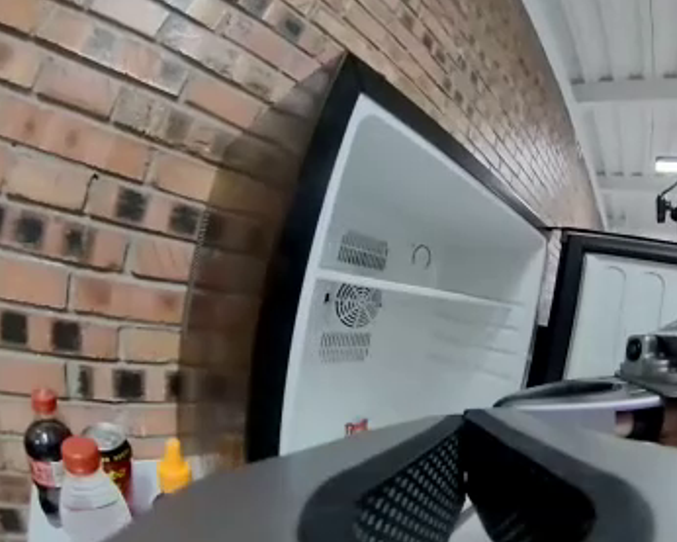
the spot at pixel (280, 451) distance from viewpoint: 182 mm
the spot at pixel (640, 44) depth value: 948 mm
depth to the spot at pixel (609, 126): 1771 mm
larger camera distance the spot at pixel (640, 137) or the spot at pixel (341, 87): the spot at pixel (640, 137)
